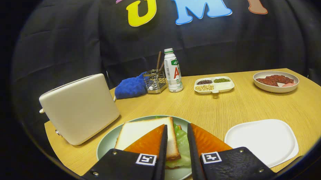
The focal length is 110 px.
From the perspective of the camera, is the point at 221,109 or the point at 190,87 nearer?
the point at 221,109

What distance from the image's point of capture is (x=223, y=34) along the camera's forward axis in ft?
1.556

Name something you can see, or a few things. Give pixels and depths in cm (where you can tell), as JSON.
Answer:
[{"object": "white tray", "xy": [262, 141]}, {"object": "wooden table", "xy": [226, 103], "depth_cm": 28.7}, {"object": "toaster", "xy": [79, 107]}, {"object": "green plate", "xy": [105, 145], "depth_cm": 19.0}]

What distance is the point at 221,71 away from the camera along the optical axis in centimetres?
58.2

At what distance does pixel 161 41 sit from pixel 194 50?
228 millimetres

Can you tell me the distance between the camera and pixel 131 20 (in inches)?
27.57

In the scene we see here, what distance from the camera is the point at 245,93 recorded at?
303mm

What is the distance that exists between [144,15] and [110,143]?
0.861m

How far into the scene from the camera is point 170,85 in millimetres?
485

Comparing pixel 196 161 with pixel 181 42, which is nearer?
pixel 196 161

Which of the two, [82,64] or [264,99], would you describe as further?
[82,64]

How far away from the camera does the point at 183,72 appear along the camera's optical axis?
693mm

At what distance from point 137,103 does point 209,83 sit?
0.314m

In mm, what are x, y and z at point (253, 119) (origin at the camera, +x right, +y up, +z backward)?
(205, -85, -183)

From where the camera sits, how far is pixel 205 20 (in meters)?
0.483

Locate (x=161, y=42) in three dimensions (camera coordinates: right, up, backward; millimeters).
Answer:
(3, 353, -669)

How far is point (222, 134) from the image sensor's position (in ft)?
0.617

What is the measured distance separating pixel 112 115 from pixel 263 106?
1.388ft
